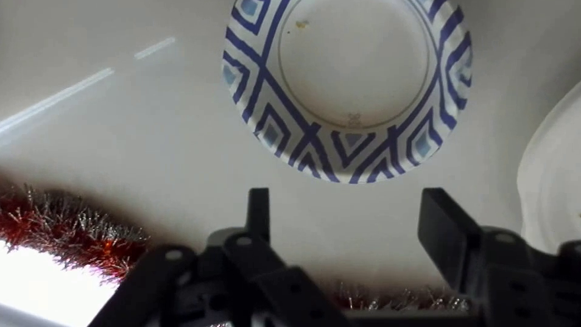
Measured in 3D, the distance from pixel (241, 187) to pixel (141, 61) is fourteen centimetres.
From where the picture was taken, pixel (241, 187) is about forty centimetres away.
The distance from the camera to pixel (332, 84) is thirty-one centimetres.
In the depth comparison of pixel (141, 61) and pixel (27, 70), the closer one is pixel (141, 61).
